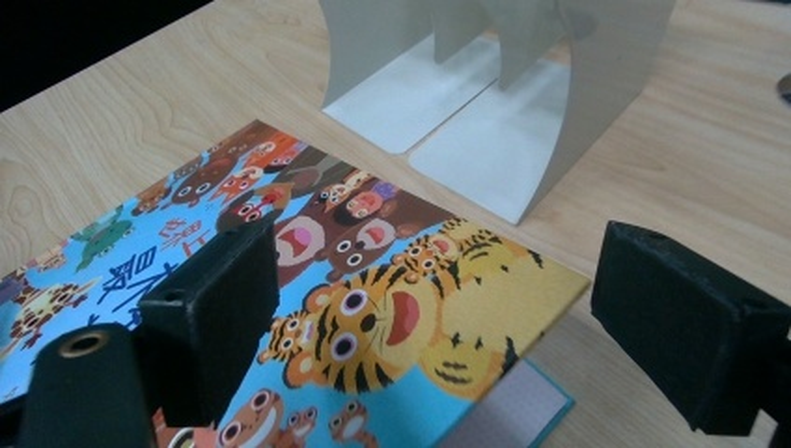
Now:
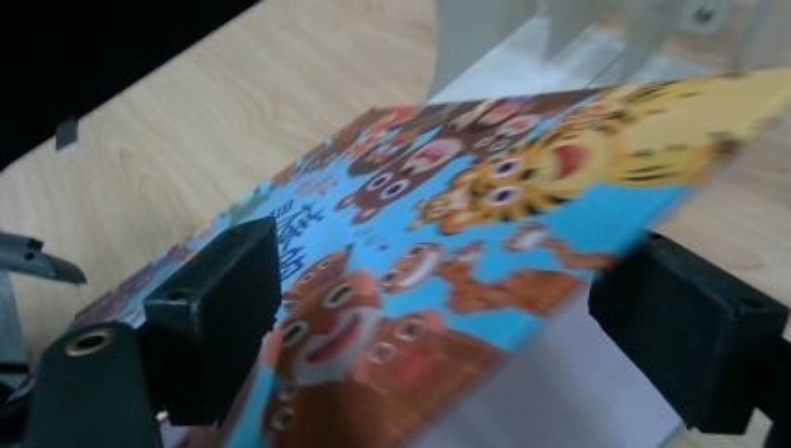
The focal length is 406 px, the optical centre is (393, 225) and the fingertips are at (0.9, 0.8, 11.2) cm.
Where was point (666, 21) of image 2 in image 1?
[551, 28]
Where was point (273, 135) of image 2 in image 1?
[165, 142]
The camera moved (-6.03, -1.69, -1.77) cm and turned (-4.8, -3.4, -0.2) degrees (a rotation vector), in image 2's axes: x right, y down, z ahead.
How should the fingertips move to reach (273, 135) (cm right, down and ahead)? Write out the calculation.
In image 1: (165, 142)
Lens distortion: small
Without the rotation = (165, 142) rotated by (4.8, 3.4, 0.2) degrees = (192, 108)
Parallax in x = 192 - 273 = -81 px
Pixels from centre = 192 - 393 = -201 px
Depth = (focal length * move right - pixels from centre * move ahead) / parallax = (406 * (-6.03) - (-201) * (-1.77)) / (-81) = (-2448.18 - 355.77) / (-81) = -2803.95 / (-81) = 34.6 cm
Right of the camera = (x - centre x) * depth / focal length = (273 - 393) * 34.6 / 406 = -10.2 cm
Down from the camera = (y - centre y) * depth / focal length = (135 - 225) * 34.6 / 406 = -7.7 cm
Offset = (right, down, depth) - fingertips = (-10.2, -7.7, 34.6) - (0.9, 0.8, 11.2) = (-11.1, -8.5, 23.4) cm
Is that point where the fingertips would close? no
